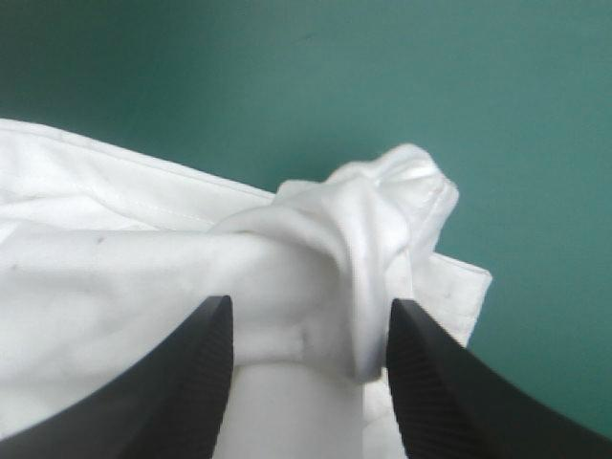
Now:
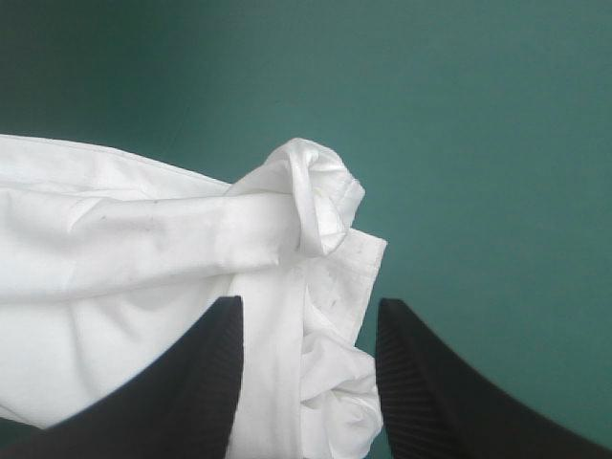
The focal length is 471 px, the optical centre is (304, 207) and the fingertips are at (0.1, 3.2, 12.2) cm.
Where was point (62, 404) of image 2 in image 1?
out of view
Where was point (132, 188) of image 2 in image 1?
[79, 193]
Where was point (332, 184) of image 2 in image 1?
[413, 198]
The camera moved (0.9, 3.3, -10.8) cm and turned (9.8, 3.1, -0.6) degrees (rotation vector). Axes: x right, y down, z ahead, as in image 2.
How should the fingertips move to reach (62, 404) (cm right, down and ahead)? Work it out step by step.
Match in image 1: out of view, so can't triangulate
Depth by eye ~ 24.6 cm
Right of the camera ~ -12.5 cm
Down from the camera ~ 10.2 cm
From the fingertips = (right, down, depth) - fingertips = (-12.5, 10.2, 24.6) - (0.1, 3.2, 12.2) = (-12.6, 7.0, 12.4) cm
Between the fingers? no
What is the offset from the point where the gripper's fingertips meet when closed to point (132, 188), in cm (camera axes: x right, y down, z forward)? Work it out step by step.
Match in image 1: (79, 193)
Lens distortion: small
Corrected for the turn = (79, 193) rotated by (-9.8, -3.1, 0.6) degrees = (44, 272)
Parallax in x = 44 - 132 = -88 px
Pixels from centre = 44 - 304 = -260 px
Depth = (focal length * move right - pixels from centre * move ahead) / parallax = (471 * 0.9 - (-260) * (-10.8)) / (-88) = (423.9 - 2808) / (-88) = -2384.1 / (-88) = 27.1 cm
Right of the camera = (x - centre x) * depth / focal length = (132 - 304) * 27.1 / 471 = -9.9 cm
Down from the camera = (y - centre y) * depth / focal length = (188 - 207) * 27.1 / 471 = -1.1 cm
From the fingertips = (right, down, depth) - fingertips = (-9.9, -1.1, 27.1) - (0.1, 3.2, 12.2) = (-10.0, -4.3, 14.9) cm
Between the fingers? no
